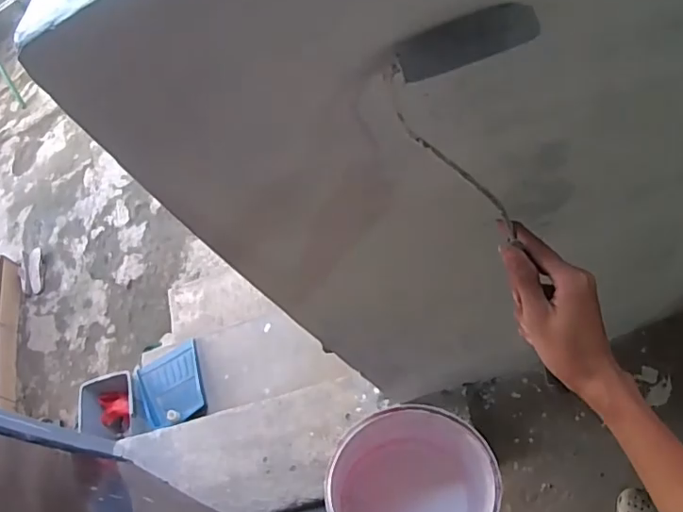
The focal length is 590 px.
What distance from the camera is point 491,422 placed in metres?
1.47

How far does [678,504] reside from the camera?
359mm

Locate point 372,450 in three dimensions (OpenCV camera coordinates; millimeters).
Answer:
(32, 228, 662)

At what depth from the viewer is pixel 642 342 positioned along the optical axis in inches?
56.30

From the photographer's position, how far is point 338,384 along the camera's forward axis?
159.4cm

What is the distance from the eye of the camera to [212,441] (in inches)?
63.09

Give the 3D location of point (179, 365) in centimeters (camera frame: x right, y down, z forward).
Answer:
(-57.2, 37.3, 196.1)

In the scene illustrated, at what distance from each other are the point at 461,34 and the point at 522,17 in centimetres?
4.9

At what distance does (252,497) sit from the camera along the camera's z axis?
1.50m

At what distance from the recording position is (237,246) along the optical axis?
669mm

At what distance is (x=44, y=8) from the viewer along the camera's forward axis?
357 mm

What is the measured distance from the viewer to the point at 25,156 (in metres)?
3.51

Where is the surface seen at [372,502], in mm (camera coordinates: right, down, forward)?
(29, 297, 664)
